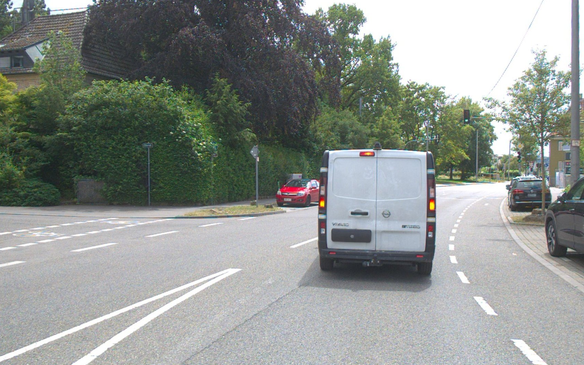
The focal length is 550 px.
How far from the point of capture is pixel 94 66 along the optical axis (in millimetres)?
33043

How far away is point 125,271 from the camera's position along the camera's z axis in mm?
9040

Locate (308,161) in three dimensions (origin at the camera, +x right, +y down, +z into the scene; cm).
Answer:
(122, -147, 4072)

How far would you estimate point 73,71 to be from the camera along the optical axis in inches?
1105

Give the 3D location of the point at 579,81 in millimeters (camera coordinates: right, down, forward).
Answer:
(10263, -3431, 19736)

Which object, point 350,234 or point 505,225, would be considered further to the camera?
point 505,225

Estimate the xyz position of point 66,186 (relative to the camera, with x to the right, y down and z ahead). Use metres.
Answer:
(-10.87, 0.20, 26.71)

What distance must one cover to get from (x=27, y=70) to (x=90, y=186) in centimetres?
1180

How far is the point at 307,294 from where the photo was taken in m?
7.41

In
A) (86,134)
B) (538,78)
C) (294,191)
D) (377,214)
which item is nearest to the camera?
(377,214)

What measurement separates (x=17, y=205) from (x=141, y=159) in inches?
217

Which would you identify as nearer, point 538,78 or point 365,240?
point 365,240

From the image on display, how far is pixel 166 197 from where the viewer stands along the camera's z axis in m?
26.2

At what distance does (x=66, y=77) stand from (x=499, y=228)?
22.3 meters

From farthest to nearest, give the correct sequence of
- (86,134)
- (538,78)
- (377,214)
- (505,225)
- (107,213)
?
(86,134), (107,213), (538,78), (505,225), (377,214)

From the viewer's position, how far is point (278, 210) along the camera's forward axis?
24.3 metres

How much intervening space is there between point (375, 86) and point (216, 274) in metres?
54.6

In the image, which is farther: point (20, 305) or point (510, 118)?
point (510, 118)

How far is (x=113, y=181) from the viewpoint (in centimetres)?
2537

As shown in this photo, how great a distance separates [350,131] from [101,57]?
2219 centimetres

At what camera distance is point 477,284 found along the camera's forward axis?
8215 mm

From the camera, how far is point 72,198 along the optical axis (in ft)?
84.7

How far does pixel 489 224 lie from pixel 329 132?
26338mm
